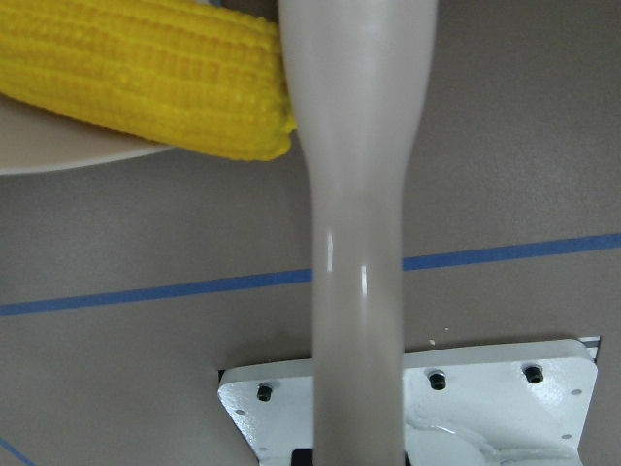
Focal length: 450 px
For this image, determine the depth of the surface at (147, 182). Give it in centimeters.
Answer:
23.2 cm.
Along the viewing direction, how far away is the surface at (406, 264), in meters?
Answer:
0.253 m.
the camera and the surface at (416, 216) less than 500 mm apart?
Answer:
Yes.
